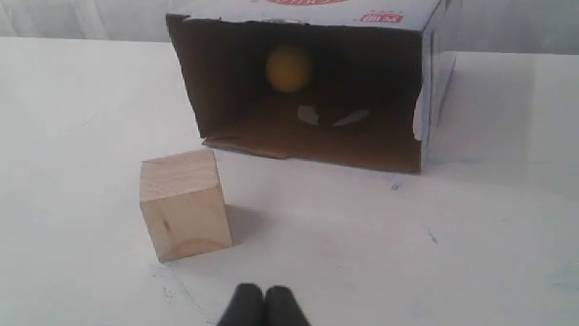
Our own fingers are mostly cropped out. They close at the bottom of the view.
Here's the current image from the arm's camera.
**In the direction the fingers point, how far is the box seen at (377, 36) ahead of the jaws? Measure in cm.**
Approximately 30.0 cm.

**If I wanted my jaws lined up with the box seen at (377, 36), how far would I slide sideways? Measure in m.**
Right: 0.094 m.

